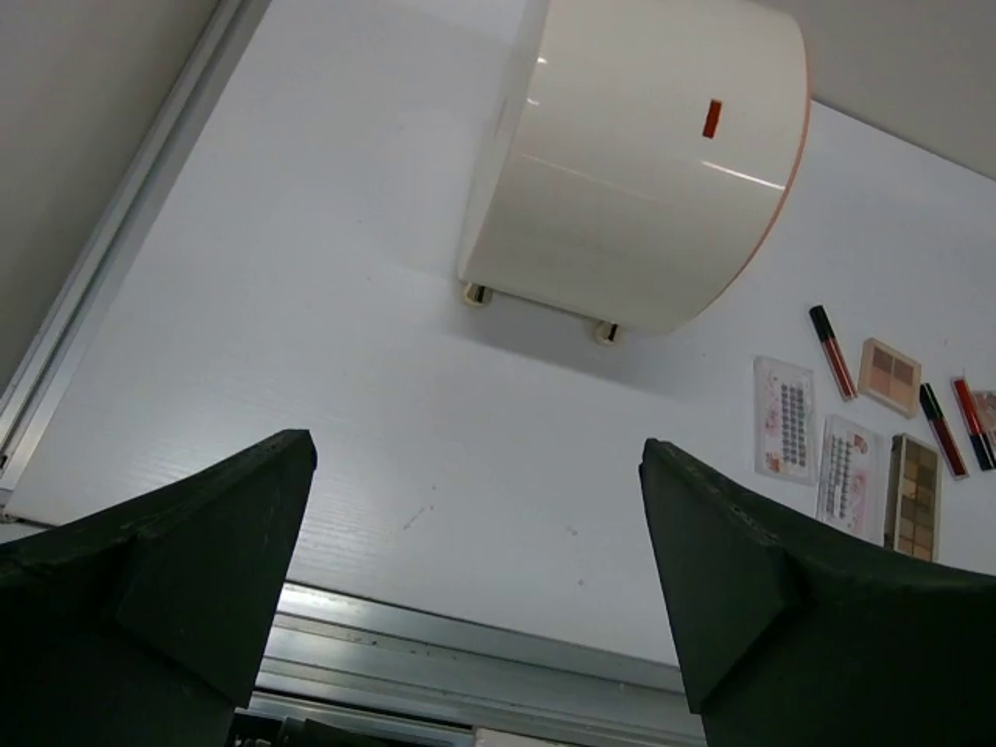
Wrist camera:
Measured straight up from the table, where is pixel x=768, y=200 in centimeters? Approximately 22.8 cm
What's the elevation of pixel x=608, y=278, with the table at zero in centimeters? Approximately 14.5 cm
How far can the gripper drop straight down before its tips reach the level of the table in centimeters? Approximately 33.0 cm
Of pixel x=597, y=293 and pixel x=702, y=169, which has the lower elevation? Pixel x=597, y=293
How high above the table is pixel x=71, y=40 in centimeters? Approximately 7.6 cm
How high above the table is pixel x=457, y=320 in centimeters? Approximately 0.0 cm
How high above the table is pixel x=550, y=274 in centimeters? Approximately 12.9 cm
